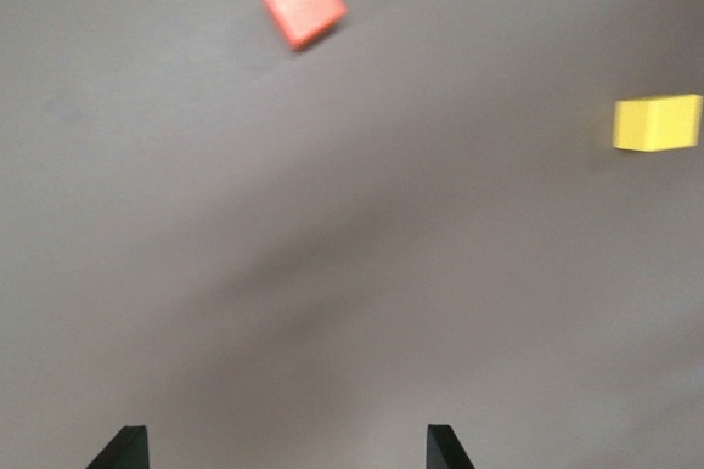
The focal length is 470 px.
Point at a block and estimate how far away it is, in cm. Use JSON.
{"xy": [659, 123], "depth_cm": 45.3}
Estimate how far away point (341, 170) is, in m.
0.48
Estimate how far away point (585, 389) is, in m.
0.59
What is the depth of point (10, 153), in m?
0.43
